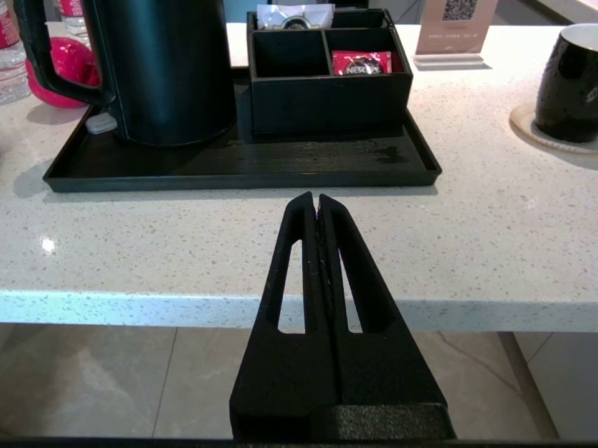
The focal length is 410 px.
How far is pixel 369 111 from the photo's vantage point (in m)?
0.429

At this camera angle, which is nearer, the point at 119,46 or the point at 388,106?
the point at 119,46

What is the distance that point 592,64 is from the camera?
0.386 meters

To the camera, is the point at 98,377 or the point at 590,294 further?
the point at 98,377

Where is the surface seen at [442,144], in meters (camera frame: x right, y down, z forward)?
(0.153, -0.085, 0.437)

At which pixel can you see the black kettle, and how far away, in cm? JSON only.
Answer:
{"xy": [161, 68], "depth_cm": 35.9}

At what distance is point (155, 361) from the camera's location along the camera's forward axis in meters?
1.141

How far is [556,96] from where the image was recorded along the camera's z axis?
0.427m

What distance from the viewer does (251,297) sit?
0.937ft

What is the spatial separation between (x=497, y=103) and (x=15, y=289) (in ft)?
1.782

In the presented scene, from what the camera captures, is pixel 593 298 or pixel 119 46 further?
pixel 119 46

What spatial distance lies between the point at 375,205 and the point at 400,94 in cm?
13.6

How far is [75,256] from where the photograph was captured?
307mm

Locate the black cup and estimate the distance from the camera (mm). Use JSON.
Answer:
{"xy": [591, 81], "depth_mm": 395}

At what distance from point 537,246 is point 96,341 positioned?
3.990ft

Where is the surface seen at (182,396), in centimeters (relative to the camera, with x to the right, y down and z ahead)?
(-32.0, 47.3, 107.6)

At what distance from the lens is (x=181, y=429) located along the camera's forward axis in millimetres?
1020

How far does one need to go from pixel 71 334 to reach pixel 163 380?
34.3 cm

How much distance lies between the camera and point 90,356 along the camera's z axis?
1.144 metres
